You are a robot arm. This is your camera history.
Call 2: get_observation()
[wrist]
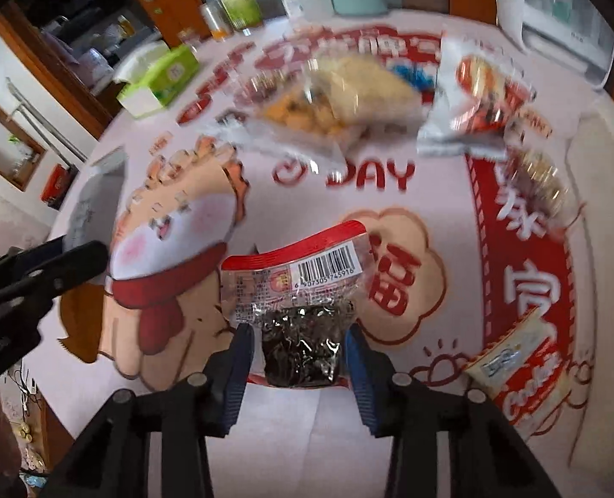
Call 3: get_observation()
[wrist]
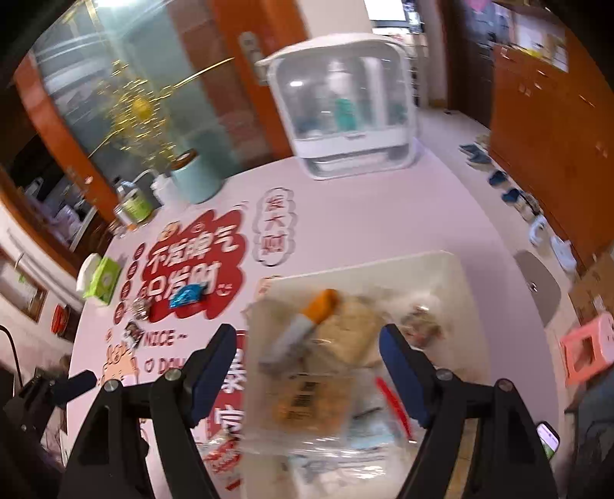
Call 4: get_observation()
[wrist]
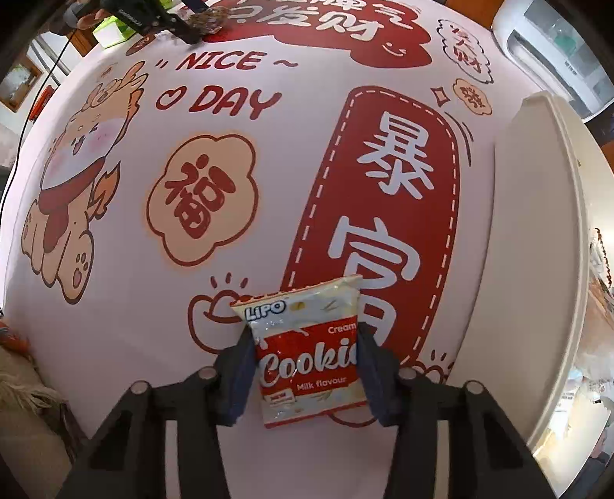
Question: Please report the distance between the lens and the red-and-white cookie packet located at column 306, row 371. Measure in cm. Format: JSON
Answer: {"result_cm": 10.4}

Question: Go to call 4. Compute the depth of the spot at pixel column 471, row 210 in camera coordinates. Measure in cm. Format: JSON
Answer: {"result_cm": 13.8}

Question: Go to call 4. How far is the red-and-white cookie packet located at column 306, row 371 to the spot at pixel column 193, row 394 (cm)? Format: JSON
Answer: {"result_cm": 5.7}

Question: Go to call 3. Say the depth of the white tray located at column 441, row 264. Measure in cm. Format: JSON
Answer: {"result_cm": 24.2}

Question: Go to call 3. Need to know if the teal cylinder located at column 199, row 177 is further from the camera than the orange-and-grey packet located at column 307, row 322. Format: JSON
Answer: {"result": true}

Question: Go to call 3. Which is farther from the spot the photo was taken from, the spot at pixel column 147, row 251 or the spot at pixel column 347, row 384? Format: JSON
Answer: {"result": "spot at pixel column 147, row 251"}

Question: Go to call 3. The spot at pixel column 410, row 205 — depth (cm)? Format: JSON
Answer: {"result_cm": 39.5}

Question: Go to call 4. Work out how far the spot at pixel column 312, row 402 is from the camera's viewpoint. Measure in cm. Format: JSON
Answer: {"result_cm": 10.3}

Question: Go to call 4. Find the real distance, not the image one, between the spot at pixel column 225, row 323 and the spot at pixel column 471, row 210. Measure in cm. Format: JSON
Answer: {"result_cm": 17.7}

